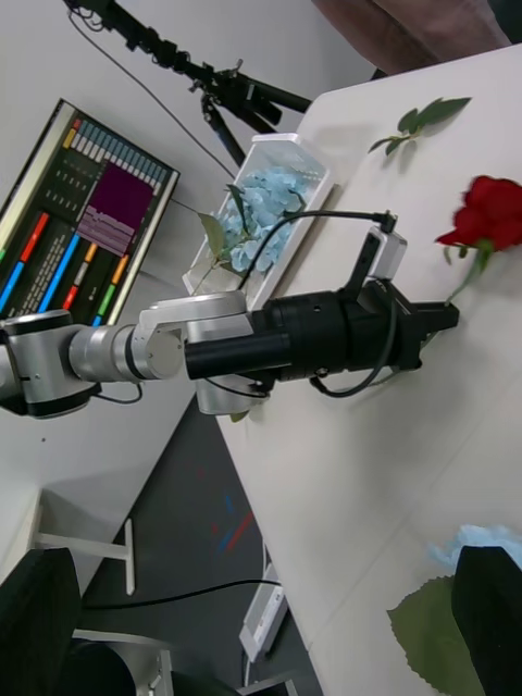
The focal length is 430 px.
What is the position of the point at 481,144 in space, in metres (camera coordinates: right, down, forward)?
(0.280, -0.255, 0.525)

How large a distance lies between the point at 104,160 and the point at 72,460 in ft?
6.437

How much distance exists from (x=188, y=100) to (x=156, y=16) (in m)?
0.373

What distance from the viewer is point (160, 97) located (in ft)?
7.063

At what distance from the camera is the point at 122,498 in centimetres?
322.0

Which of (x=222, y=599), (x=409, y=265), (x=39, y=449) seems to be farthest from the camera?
(x=39, y=449)

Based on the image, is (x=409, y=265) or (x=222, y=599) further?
(x=222, y=599)

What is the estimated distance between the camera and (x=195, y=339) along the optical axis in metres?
0.400

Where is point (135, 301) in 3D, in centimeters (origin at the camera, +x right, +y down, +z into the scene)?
(-71.3, -28.4, 253.5)

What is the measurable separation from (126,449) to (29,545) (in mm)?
807

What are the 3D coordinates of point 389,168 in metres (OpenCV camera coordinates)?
(0.213, -0.289, 0.676)

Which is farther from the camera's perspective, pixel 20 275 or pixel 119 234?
pixel 119 234

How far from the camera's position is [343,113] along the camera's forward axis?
894mm

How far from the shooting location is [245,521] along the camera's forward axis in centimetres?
196.9

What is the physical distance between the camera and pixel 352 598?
0.448m

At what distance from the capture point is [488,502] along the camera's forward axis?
36.6 centimetres

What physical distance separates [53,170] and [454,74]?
73.85 inches

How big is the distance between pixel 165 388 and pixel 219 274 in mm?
1970

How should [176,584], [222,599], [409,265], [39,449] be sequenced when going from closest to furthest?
[409,265], [222,599], [176,584], [39,449]

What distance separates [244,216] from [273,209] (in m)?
0.086

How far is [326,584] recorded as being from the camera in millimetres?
485

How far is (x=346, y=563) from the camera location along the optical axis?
1.544 ft
